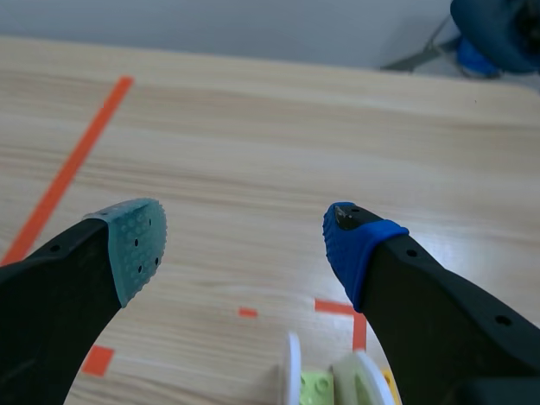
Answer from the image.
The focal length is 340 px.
1. Of the spot at pixel (235,385) and the spot at pixel (478,97), which lies nearer to the camera?
The spot at pixel (235,385)
2. The spot at pixel (359,63) from the spot at pixel (384,256), distance in inches? Roughly is fine. Don't use digits.
Fifty-eight inches
3. Quick sanity check: the spot at pixel (359,63) more than 27 inches out from the camera?
Yes
4. quick check: the spot at pixel (384,256) or the spot at pixel (395,67) closer to cam?
The spot at pixel (384,256)
5. What is the distance between the camera and the spot at pixel (327,205) in inches? Roughly is fine. Don't use digits.
Thirteen inches
6. need distance the spot at pixel (478,97) to the spot at pixel (395,67)
(in inches) Roughly is fine. Don't use digits.
Forty-six inches
7. What is the true 3D distance from the spot at pixel (327,205) to the spot at pixel (448,147) in inches? Roughly is fine. Don't use digits.
Seven inches
